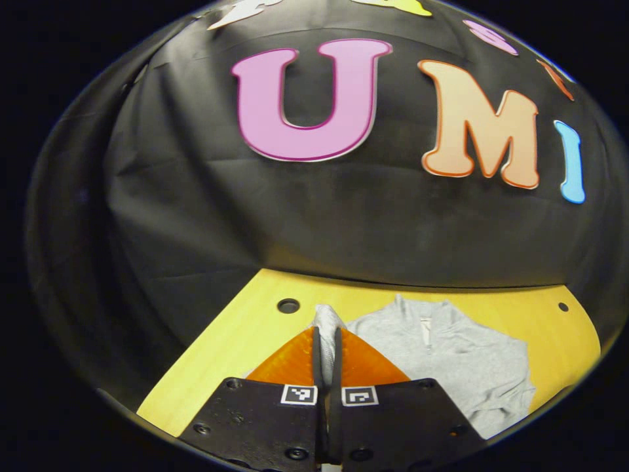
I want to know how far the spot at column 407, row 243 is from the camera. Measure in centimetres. 42.7
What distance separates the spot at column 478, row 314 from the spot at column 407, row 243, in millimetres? 273
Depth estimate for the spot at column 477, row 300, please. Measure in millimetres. 393
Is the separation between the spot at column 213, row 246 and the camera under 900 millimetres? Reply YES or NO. YES
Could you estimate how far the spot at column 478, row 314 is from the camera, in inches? 13.7
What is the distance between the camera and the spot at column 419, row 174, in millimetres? 338
